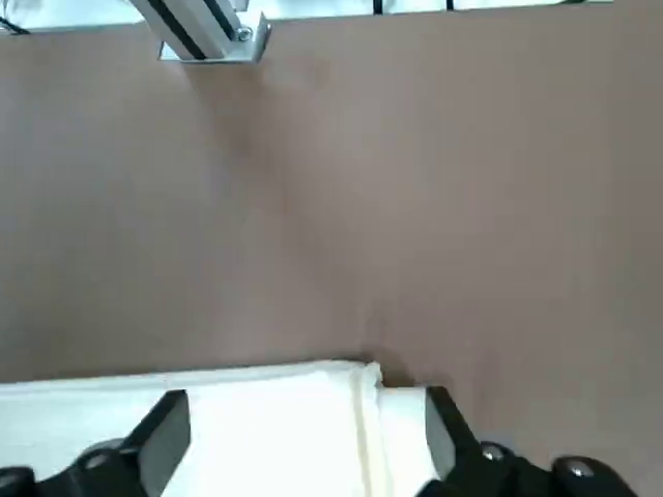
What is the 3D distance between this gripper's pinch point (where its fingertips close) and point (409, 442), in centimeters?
7.1

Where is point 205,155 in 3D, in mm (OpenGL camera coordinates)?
(-88, 65, -277)

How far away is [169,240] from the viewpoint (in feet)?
0.875

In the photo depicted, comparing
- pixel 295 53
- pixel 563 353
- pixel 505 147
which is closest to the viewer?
pixel 563 353

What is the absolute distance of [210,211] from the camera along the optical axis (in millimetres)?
265

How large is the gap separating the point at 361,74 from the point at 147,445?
0.241 meters

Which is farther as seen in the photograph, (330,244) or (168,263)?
(168,263)

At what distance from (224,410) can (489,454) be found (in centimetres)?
16.0

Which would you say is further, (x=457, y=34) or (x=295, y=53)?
(x=295, y=53)

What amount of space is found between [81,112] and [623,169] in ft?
1.224

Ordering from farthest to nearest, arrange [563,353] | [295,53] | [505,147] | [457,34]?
[295,53] → [457,34] → [505,147] → [563,353]

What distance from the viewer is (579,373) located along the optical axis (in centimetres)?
19.6

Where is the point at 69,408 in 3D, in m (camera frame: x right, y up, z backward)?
(-0.164, -0.099, -0.247)

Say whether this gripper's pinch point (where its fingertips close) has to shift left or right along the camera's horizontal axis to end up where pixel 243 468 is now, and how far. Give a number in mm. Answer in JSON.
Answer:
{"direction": "left", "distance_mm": 38}

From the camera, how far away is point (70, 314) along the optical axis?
0.890 ft

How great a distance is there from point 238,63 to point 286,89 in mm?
47

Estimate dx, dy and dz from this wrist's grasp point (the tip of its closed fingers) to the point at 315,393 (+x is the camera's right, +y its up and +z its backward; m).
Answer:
(-0.001, -0.021, -0.054)

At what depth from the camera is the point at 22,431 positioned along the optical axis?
252 mm

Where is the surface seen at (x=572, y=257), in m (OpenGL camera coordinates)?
(0.126, -0.004, -0.210)

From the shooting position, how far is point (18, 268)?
0.291 meters

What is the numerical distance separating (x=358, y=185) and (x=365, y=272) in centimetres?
5.4

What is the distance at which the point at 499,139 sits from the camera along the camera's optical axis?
233mm

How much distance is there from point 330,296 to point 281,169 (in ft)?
0.296

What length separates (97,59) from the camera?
12.68 inches

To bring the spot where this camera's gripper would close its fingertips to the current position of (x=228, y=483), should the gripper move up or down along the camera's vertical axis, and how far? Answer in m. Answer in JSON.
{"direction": "down", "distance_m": 0.068}

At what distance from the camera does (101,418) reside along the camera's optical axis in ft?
0.790
